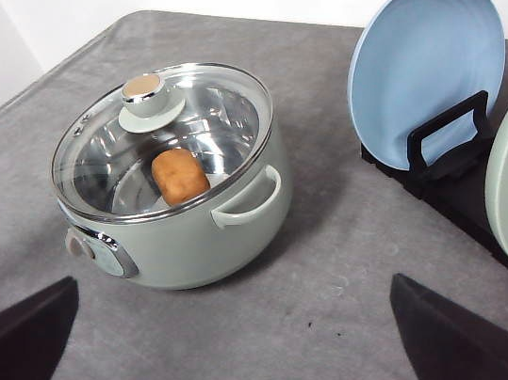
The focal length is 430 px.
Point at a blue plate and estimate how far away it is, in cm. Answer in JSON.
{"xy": [430, 51], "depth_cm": 46.1}
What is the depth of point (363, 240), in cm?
45.6
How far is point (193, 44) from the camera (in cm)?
85.5
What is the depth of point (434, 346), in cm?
9.2
